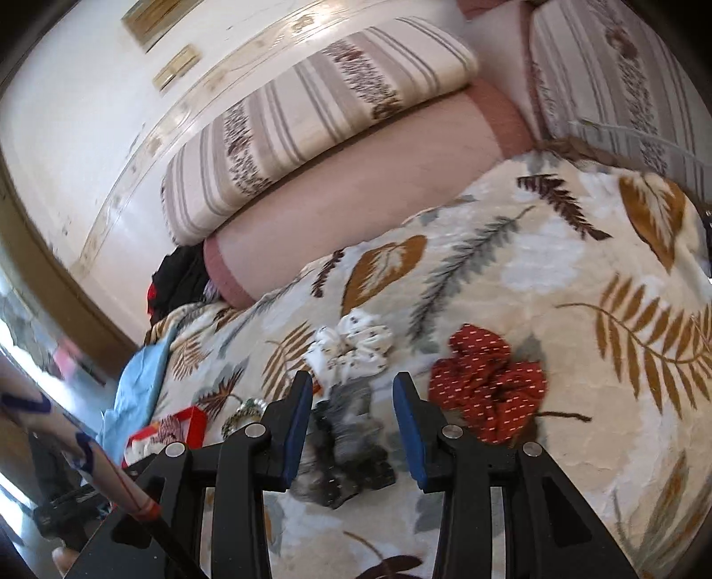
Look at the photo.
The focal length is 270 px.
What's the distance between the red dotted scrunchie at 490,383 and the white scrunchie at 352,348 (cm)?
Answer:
13.9 centimeters
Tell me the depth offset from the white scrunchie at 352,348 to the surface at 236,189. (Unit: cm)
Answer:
17.5 centimeters
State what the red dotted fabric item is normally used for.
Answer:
Tying up hair
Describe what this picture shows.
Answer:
A black two-fingered gripper is held over a bed with a leaf-patterned sheet, where several scrunchies lie near a red-rimmed box and some pillows.
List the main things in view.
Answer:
Scrunchies, pillows, leaf-patterned sheet, red-rimmed box, blue cloth, black gripper
